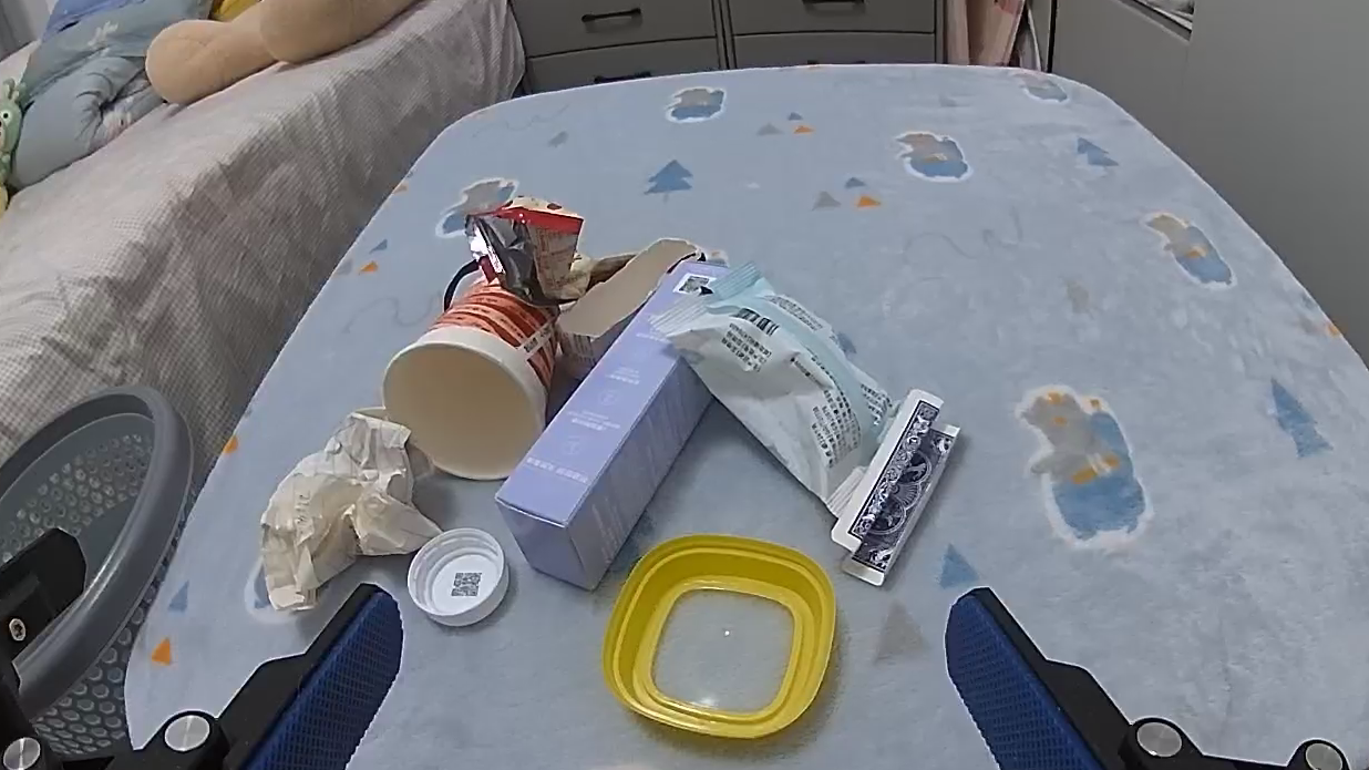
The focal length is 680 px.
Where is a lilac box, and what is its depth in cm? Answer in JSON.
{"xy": [585, 482], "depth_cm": 22.7}
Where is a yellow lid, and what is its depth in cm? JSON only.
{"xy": [696, 562], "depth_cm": 23.9}
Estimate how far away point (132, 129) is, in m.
1.01
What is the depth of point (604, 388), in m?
0.26
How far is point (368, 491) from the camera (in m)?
0.25
